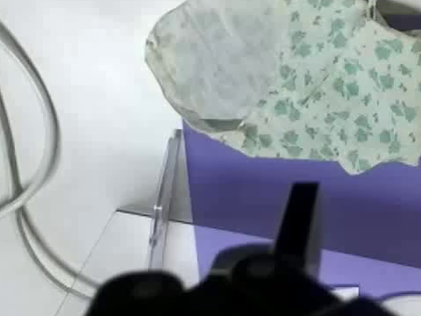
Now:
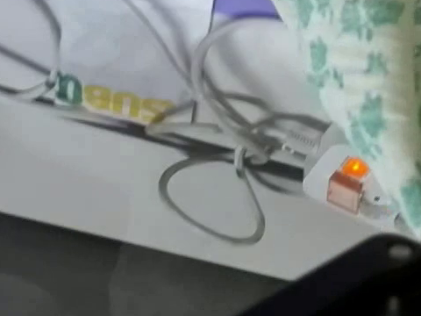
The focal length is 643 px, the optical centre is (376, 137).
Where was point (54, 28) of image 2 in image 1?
out of view
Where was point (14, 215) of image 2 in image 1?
out of view
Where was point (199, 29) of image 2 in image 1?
out of view
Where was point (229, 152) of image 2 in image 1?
out of view
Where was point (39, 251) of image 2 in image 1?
out of view
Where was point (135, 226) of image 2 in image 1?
out of view
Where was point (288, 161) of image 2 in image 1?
out of view
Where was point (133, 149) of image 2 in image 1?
out of view
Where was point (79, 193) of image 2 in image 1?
out of view
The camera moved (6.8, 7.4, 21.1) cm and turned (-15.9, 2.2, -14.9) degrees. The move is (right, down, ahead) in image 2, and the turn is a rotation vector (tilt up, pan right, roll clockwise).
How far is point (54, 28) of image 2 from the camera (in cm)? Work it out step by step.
Same point in image 1: out of view, so can't triangulate
Depth ≈ 55.2 cm
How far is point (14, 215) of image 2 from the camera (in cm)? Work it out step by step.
Same point in image 1: out of view, so can't triangulate
Depth ≈ 70.7 cm
